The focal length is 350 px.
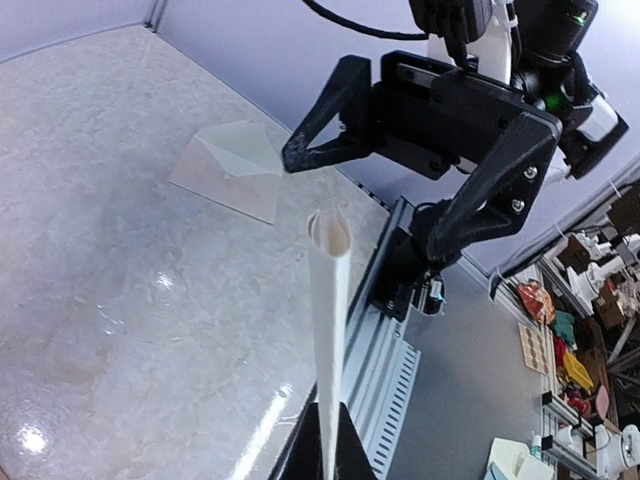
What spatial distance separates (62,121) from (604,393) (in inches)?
131.34

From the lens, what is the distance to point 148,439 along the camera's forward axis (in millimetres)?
261

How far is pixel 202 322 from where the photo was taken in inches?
14.22

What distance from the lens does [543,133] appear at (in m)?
0.131

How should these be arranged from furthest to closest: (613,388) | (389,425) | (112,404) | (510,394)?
1. (613,388)
2. (510,394)
3. (389,425)
4. (112,404)

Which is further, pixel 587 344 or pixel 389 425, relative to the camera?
pixel 587 344

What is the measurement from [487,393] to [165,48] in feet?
3.007

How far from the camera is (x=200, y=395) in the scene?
0.314m

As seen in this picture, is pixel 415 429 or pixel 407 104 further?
pixel 415 429

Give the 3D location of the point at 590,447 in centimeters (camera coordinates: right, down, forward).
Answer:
(68.6, 52.6, 60.3)

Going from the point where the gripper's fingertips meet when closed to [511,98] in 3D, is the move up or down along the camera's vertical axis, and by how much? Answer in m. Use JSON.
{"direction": "up", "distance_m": 0.120}

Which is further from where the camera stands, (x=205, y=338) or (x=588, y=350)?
(x=588, y=350)

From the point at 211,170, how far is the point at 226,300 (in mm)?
205

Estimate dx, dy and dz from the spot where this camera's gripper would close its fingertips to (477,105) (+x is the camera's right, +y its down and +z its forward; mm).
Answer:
(76, -117, 60)

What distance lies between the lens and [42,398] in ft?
0.734

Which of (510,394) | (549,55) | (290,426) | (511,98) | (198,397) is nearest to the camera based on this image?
(511,98)

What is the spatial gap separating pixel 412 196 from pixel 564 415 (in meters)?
0.624

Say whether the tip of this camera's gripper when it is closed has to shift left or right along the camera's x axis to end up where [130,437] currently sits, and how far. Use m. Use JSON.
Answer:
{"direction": "left", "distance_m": 0.173}

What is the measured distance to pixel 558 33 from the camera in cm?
15.7

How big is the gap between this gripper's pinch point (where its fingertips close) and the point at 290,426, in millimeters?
291

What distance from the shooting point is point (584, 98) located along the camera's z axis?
0.186 m

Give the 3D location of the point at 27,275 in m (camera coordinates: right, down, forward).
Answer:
(-0.299, 0.036, 0.272)

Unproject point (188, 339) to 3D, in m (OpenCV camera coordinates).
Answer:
(-0.138, 0.103, 0.342)

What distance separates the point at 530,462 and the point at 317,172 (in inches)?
25.69

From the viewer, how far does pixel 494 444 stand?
463mm

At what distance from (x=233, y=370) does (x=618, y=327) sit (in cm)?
382.6

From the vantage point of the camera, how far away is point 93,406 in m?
0.249
